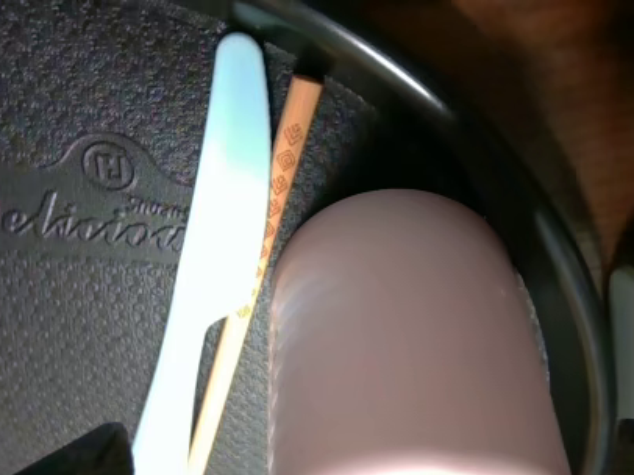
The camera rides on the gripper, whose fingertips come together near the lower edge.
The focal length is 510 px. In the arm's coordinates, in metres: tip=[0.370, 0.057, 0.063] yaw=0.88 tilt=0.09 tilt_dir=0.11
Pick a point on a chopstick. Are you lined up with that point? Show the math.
Chopstick: pixel (305, 88)
Where the gripper would land: (370, 465)
Error right in the image ≈ -0.013 m
Error up in the image ≈ 0.058 m
Image right, in the arm's axes = (cos(yaw), sin(yaw)) = (cos(0.88), sin(0.88)) = (0.637, 0.771)
Image up, in the arm's axes = (-sin(yaw), cos(yaw)) = (-0.771, 0.637)
Move = error right × image right + error up × image up = -0.013 × (0.637, 0.771) + 0.058 × (-0.771, 0.637) = (-0.053, 0.027) m
Goal = tip + move = (0.370, 0.057) + (-0.053, 0.027) = (0.317, 0.084) m
Length of the move = √((-0.053)² + 0.027²) = 0.059 m
Lined up (within 0.02 m)? 0.059 ≥ 0.02, so no
